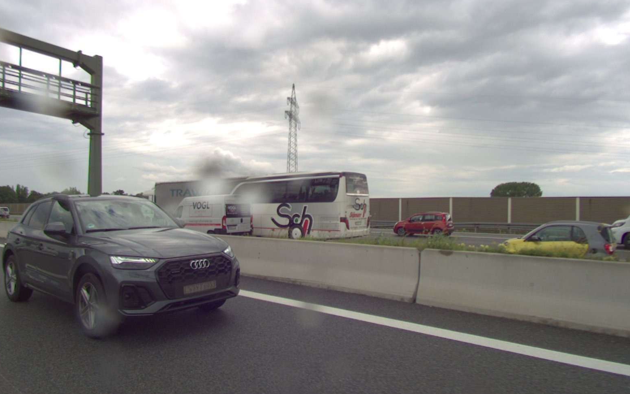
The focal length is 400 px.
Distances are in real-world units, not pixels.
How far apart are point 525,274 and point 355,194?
1327cm

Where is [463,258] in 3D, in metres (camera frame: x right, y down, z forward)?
(2.11, 0.85, 5.99)

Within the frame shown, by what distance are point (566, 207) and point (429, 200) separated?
11263 mm

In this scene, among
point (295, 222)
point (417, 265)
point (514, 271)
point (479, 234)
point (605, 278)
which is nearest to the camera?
point (605, 278)

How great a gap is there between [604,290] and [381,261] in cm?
282

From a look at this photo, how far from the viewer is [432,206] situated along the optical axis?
41.6 meters

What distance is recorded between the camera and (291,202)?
21145 millimetres

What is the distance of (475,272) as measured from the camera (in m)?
5.87

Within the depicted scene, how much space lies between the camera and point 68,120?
17.1 metres

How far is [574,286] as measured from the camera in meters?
5.19

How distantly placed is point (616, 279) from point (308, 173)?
53.1 feet

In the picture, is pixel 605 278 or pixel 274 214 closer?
pixel 605 278

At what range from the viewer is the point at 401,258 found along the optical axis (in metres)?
6.50

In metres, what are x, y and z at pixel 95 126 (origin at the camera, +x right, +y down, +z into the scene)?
(-10.08, -3.12, 17.81)

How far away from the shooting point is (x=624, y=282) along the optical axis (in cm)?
494

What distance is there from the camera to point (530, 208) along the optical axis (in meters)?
37.5

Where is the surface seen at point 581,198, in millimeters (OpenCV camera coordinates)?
(22049, 115, 35726)

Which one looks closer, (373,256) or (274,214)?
(373,256)

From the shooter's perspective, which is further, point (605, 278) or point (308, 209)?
point (308, 209)

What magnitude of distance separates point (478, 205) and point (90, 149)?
33.7 metres

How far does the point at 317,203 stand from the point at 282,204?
2214mm

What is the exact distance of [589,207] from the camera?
116 ft

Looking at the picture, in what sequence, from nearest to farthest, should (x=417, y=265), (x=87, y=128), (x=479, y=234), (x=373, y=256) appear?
(x=417, y=265), (x=373, y=256), (x=87, y=128), (x=479, y=234)
